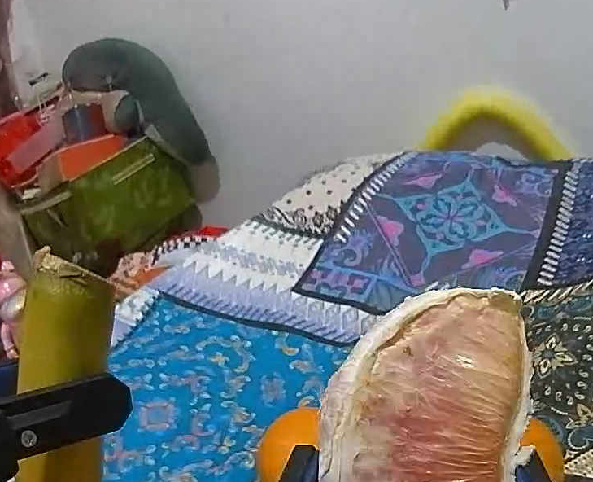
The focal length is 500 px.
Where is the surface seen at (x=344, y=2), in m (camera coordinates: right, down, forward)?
(0.093, -0.634, 1.223)

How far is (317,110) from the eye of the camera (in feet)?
4.634

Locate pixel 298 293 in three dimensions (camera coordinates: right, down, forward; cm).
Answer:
(0.1, 4.8, 46.0)

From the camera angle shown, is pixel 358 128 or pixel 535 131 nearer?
pixel 535 131

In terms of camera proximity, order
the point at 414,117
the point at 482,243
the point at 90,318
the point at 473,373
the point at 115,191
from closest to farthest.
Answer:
the point at 473,373 < the point at 90,318 < the point at 482,243 < the point at 414,117 < the point at 115,191

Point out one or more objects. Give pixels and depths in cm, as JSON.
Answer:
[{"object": "green bag", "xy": [109, 200], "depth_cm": 144.7}]

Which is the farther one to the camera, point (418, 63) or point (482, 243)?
point (418, 63)

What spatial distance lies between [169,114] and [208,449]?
4.480 ft

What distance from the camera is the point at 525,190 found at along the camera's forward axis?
49.0cm

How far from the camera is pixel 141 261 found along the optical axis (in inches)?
42.36

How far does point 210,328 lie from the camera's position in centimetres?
45.3

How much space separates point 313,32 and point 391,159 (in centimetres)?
86.0

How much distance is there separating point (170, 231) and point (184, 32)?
2.145ft

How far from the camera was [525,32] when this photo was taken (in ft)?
3.407

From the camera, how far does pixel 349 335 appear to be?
405 millimetres

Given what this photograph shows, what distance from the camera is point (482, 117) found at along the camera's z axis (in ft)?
3.844

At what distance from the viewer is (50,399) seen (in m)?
0.132

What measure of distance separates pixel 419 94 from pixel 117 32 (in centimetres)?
108.4
